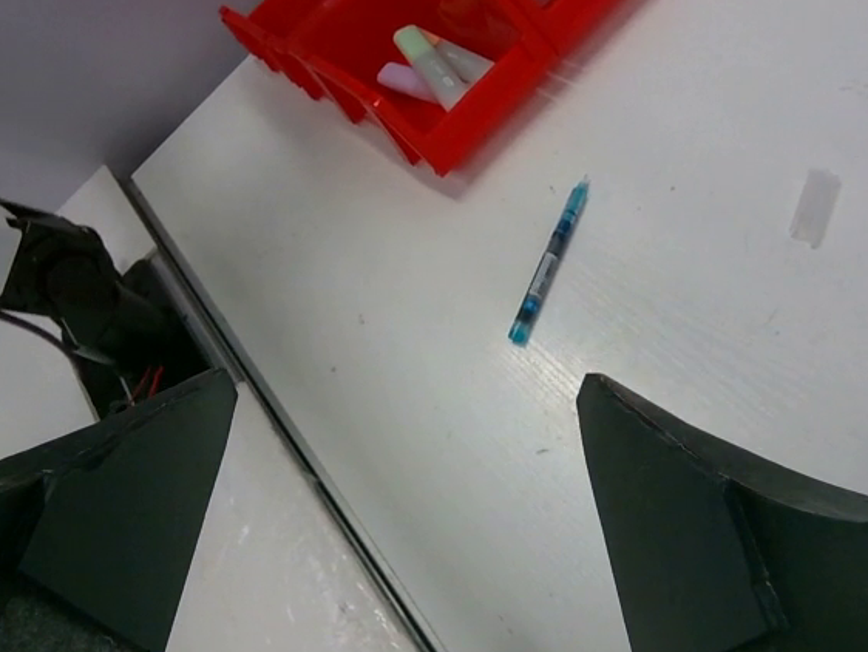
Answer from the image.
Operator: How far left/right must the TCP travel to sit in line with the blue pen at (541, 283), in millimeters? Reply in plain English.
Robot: With respect to the gripper tips, the lateral displacement of the blue pen at (541, 283) is 76 millimeters right.
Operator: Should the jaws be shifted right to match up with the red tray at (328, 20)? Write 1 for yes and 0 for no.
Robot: 0
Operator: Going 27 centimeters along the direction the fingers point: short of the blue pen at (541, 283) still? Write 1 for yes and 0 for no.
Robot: 0
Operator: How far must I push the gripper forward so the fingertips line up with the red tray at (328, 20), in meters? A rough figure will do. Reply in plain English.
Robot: In the gripper's forward direction, the gap from the tips to the red tray at (328, 20) measures 0.41 meters.
